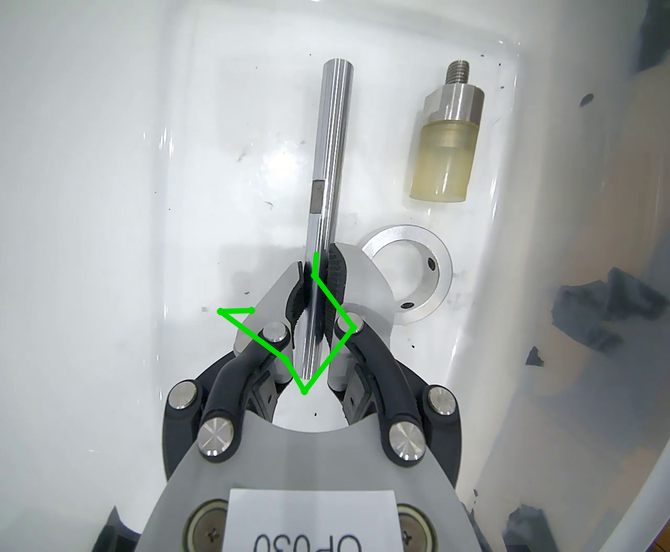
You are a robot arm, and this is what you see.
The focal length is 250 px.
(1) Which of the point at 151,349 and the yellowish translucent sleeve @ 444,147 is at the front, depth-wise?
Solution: The yellowish translucent sleeve @ 444,147
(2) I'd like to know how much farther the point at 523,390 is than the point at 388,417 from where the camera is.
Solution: 1.9 inches
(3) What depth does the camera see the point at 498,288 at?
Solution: 5.1 inches
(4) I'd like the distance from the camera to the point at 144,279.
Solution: 5.0 inches
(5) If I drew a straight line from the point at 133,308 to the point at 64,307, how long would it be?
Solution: 1.6 inches
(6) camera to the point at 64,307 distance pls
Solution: 5.1 inches
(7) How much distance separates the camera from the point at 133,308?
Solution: 5.1 inches
